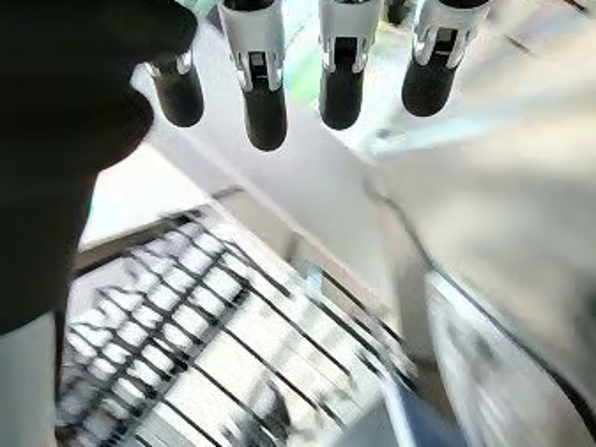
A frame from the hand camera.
From the viewpoint of this photo, the point at column 6, row 387 is 79 millimeters away.
From the viewpoint of this photo, the point at column 6, row 327 is 73 millimeters away.
The range from the camera to the point at column 52, row 151 is 60 millimeters.
